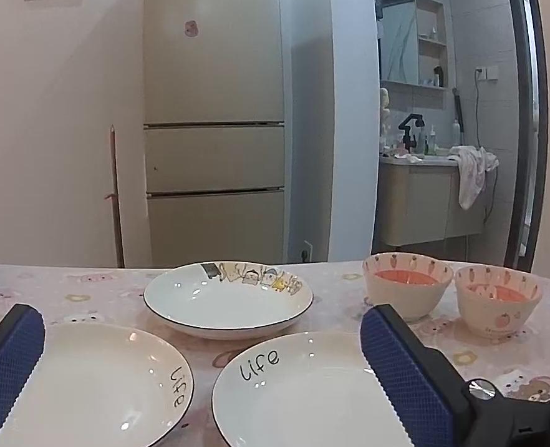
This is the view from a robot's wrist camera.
Query: between pixel (18, 345) and the cartoon-rimmed plate which is further from camera
Result: The cartoon-rimmed plate
Query: Please tell me the depth of pixel (345, 162) as seen from the camera.
Result: 1.61 m
Query: I'd like the distance from the camera to pixel (46, 236).
Result: 1.63 m
Query: Find the fridge and give the pixel.
Result: (213, 93)
